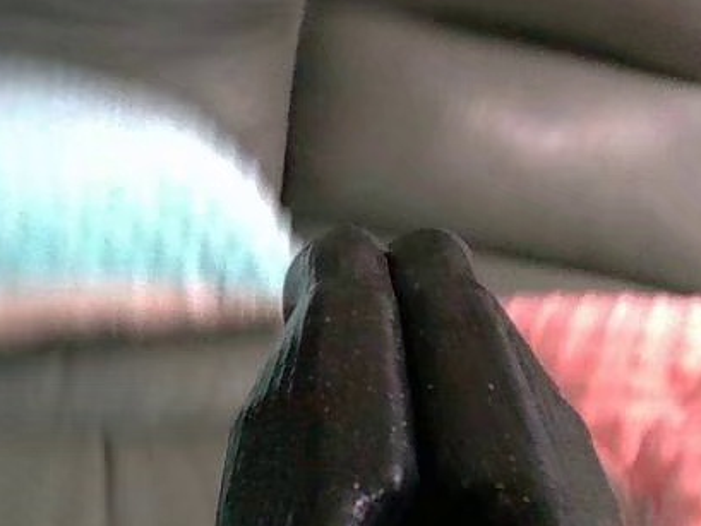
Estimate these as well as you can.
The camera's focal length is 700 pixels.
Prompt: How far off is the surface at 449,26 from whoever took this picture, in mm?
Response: 777 millimetres

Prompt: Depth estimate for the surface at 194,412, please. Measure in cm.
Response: 37.5 centimetres

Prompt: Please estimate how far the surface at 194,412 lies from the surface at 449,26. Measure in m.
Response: 0.571 metres

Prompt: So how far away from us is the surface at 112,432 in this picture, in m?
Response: 0.327 metres

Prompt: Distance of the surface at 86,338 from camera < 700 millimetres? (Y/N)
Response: Y

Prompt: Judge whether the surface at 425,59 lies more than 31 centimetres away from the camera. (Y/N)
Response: Y

